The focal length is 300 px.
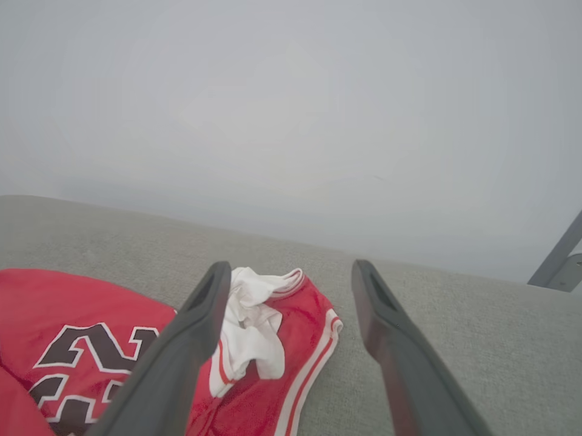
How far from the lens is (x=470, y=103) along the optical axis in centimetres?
35.9

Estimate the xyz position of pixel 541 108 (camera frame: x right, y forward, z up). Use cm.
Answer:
(29.0, 34.4, 12.8)

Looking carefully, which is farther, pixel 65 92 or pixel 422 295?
pixel 65 92

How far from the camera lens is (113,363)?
0.739 feet

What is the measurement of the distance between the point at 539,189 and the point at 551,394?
0.894ft

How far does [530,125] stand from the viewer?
35.8 cm

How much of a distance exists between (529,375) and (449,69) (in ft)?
1.043

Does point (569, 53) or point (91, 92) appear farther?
point (91, 92)

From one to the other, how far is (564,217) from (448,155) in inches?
7.67

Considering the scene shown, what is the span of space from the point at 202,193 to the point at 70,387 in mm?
371

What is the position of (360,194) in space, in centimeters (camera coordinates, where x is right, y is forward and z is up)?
(10.7, 46.8, 3.6)

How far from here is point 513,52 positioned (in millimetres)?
319

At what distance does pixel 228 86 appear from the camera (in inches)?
16.00

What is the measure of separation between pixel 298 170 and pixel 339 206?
0.090 meters

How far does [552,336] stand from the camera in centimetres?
28.0

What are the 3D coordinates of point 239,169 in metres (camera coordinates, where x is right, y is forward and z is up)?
(-0.084, 0.488, 0.078)

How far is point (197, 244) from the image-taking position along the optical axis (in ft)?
1.272

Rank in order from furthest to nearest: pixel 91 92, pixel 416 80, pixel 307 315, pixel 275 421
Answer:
pixel 91 92 > pixel 416 80 > pixel 307 315 > pixel 275 421

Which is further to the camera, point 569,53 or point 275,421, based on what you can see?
point 569,53

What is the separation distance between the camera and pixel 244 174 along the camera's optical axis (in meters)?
0.492

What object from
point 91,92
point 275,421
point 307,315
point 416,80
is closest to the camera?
point 275,421

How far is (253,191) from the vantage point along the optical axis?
1.668 ft

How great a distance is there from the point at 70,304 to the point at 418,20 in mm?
451
